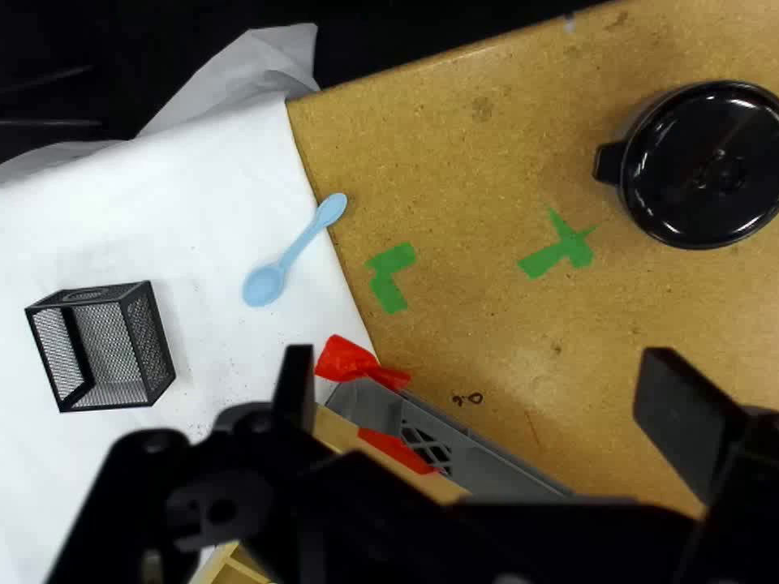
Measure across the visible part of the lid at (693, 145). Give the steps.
Physical size ≈ 12.3 cm
Edges: (659, 99), (757, 231)
Size in the image = sqrt((757 - 659)^2 + (231 - 99)^2) = 164 px
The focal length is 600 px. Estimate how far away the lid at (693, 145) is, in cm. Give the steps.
Depth = focal length * physical size / size in the image = 600 * 12.3 / 164 = 45.0 cm
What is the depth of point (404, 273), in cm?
56.9
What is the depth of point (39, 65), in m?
1.301
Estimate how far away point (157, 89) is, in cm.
129.3
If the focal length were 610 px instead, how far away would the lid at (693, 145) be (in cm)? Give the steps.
Depth = focal length * physical size / size in the image = 610 * 12.3 / 164 = 45.8 cm
